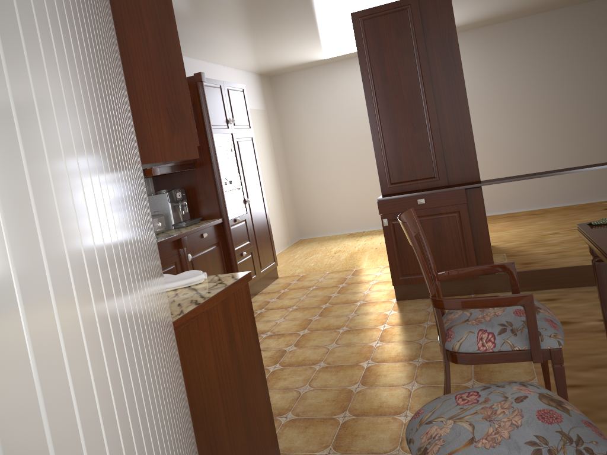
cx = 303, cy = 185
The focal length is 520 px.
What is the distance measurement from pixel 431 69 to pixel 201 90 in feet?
6.06

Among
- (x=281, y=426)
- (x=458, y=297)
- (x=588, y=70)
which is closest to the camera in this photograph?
(x=281, y=426)

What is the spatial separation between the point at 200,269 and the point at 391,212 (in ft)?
4.94

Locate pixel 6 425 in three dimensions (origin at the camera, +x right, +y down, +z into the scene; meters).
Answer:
(-0.10, 0.08, 0.18)

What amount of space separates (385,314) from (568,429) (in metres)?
2.69

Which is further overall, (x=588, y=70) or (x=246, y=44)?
(x=588, y=70)

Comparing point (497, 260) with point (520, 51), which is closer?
point (497, 260)

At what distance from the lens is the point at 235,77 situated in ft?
21.5

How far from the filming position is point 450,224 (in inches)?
147

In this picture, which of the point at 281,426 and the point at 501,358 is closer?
the point at 501,358

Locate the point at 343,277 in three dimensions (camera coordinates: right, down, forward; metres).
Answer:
(0.38, 0.88, 4.98)

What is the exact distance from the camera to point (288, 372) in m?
2.99

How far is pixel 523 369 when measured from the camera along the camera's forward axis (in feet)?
8.30

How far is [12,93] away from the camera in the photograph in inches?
10.6

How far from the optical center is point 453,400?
46.8 inches

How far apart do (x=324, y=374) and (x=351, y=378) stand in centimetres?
18

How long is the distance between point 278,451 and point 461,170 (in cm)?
253

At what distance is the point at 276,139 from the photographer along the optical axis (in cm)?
759

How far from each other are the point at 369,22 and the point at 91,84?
11.7ft

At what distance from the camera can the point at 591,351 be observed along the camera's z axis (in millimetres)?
2607

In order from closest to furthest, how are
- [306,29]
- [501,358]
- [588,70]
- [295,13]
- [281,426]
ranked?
[501,358] → [281,426] → [295,13] → [306,29] → [588,70]

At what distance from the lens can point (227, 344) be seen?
1.72 m

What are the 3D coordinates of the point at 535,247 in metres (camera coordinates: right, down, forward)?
(2.14, 0.58, 4.84)
